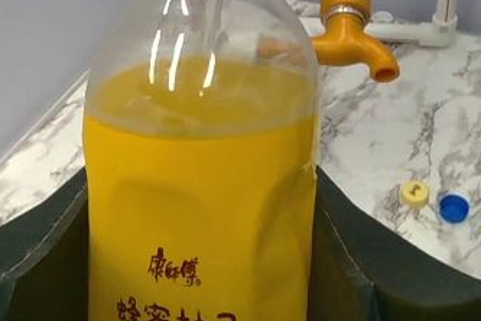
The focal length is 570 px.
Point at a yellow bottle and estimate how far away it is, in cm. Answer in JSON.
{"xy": [198, 224], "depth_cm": 9.0}
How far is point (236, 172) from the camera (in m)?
0.089
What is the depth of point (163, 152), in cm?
8.9
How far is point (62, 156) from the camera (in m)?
0.780
